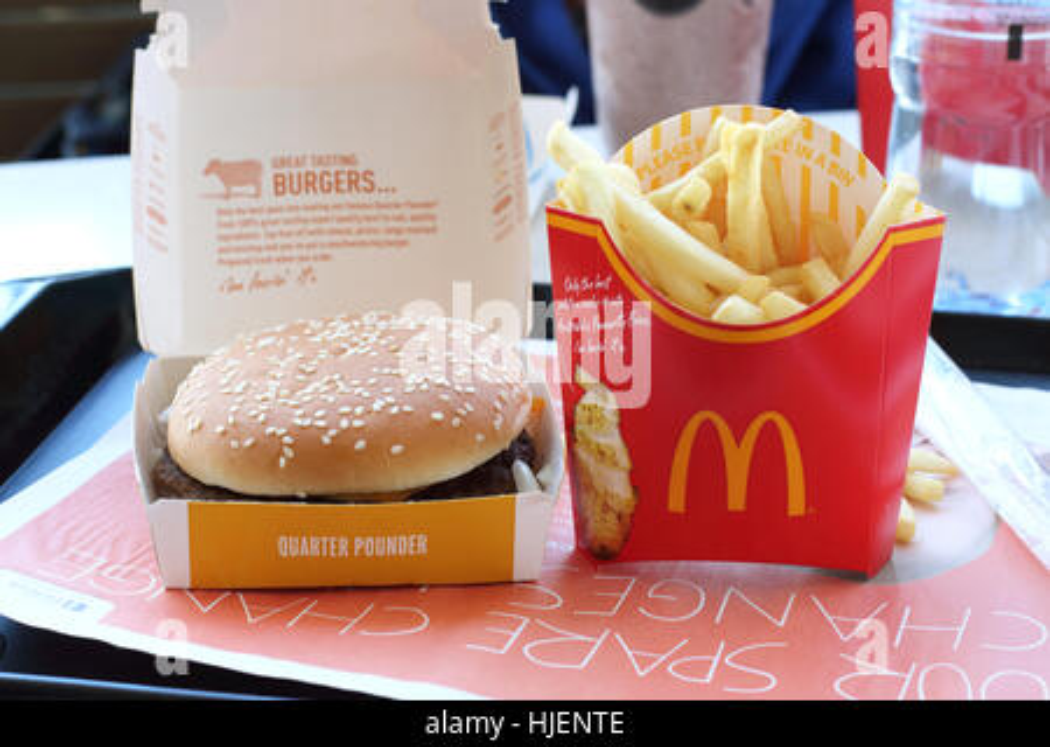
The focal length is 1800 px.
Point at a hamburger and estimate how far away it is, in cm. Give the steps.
Position in the image: (353, 416)
Endpoints: (166, 426), (540, 402)
Size in pixels = sqrt((540 - 166)**2 + (426 - 402)**2) = 375 px
Real size ~ 10.2 cm
Depth = focal length * real size / size in pixels = 1800 * 10.2 / 375 = 49.0 cm
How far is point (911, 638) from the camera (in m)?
0.456
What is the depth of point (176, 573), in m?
0.483
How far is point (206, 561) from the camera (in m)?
0.481
